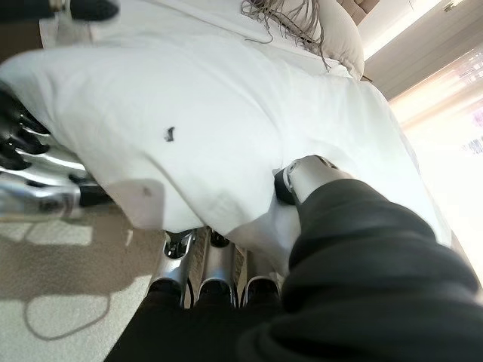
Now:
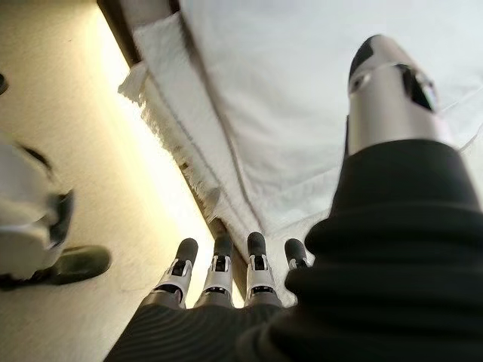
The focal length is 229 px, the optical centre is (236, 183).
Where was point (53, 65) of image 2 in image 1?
out of view
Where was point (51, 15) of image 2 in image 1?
out of view
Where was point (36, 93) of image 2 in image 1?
out of view
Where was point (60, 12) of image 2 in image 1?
out of view
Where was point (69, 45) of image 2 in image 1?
out of view
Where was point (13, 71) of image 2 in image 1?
out of view
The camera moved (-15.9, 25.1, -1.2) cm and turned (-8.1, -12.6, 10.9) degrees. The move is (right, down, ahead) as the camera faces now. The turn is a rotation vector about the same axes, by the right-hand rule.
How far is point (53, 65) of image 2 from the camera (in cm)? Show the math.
Same point in image 1: out of view, so can't triangulate
Depth ~ 57.5 cm
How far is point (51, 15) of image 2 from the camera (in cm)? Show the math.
Same point in image 1: out of view, so can't triangulate
Depth ~ 60.5 cm
